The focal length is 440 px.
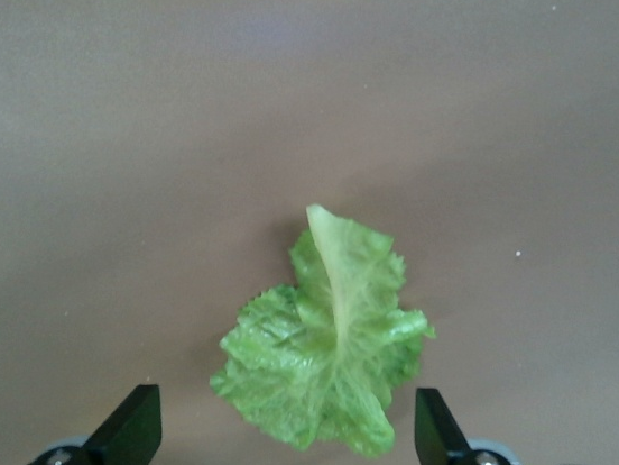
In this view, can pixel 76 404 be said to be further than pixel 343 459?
No

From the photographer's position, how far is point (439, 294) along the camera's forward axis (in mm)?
238

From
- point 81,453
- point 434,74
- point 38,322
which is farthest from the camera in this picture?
point 38,322

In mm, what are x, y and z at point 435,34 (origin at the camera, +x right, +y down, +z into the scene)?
(55, -85, 186)

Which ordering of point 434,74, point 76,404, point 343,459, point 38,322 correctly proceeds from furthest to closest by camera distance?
point 343,459 > point 76,404 > point 38,322 > point 434,74

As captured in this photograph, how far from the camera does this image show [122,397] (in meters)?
0.251

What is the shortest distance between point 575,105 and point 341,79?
0.113 meters

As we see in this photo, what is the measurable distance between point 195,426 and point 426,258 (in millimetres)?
171

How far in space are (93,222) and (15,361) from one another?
9.7 cm

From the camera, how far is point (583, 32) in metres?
0.189

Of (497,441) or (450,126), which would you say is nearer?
(450,126)

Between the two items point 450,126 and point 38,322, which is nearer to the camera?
point 450,126

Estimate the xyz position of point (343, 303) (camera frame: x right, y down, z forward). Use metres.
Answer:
(0.016, 0.033, 0.200)

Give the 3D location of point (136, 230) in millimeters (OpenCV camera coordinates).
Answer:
(-84, -1, 212)

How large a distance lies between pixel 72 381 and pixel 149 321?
0.201 ft

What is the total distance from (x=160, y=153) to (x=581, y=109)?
7.80 inches

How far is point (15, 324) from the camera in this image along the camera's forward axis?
227 mm

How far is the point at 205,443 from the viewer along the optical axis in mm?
270

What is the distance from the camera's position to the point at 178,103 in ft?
0.625

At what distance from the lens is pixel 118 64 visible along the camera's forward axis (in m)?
0.183

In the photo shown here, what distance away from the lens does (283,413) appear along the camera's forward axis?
254mm

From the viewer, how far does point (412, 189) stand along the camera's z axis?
212mm

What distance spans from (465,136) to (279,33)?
0.097 meters
